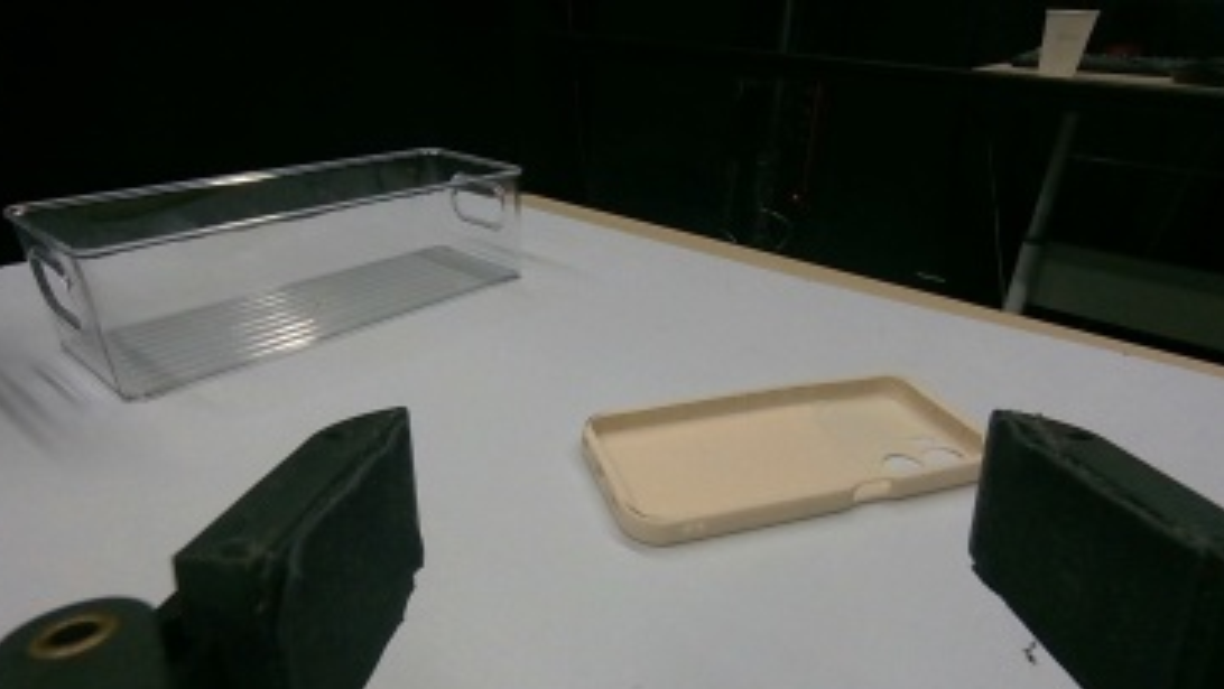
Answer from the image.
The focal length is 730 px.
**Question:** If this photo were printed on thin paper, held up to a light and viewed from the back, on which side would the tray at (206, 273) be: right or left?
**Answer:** right

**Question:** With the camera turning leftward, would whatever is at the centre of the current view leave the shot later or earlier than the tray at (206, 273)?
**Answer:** earlier

